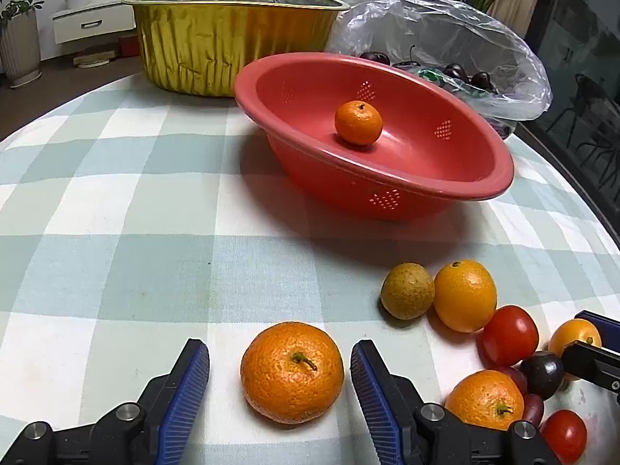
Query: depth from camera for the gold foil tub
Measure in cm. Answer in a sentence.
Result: Along the camera's viewing axis, the gold foil tub is 23.9 cm out.
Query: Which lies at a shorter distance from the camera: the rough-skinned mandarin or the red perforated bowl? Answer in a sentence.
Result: Out of the rough-skinned mandarin and the red perforated bowl, closest to the camera is the rough-skinned mandarin.
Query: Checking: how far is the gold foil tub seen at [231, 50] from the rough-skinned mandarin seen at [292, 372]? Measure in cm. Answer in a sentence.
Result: Measured point to point, the gold foil tub and the rough-skinned mandarin are 26.1 cm apart.
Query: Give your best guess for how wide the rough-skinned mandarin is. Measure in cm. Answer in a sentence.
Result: Edge to edge, the rough-skinned mandarin spans 3.7 cm.
